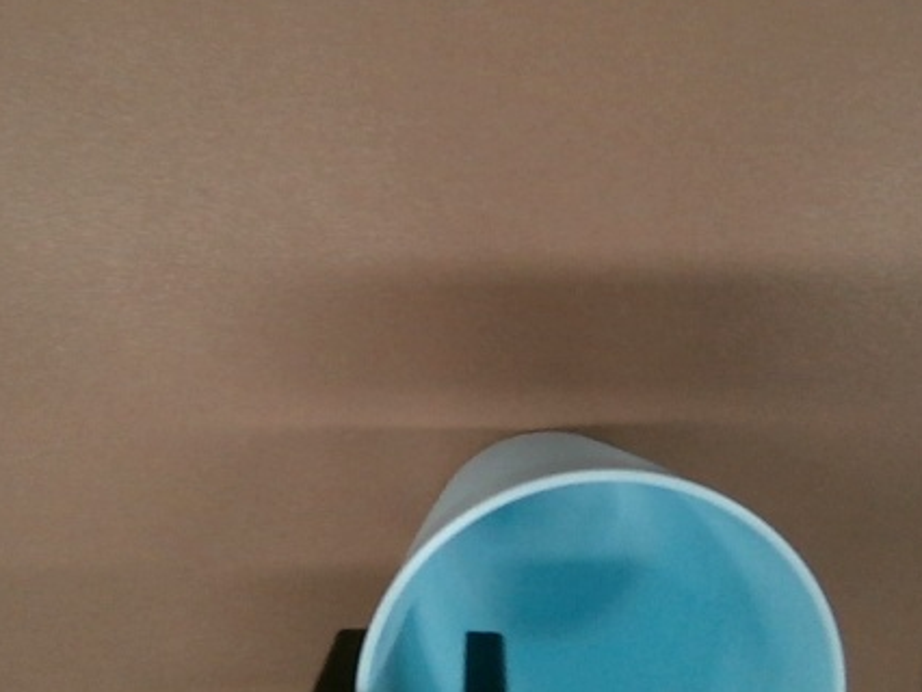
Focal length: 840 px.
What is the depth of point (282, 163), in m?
0.20
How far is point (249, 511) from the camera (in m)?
0.21
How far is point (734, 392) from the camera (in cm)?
20.8
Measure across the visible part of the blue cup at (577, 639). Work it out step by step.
Real size: about 7.7 cm
Endpoints: (357, 674), (823, 600)
Size in pixels = sqrt((823 - 357)^2 + (674 - 600)^2) = 472 px
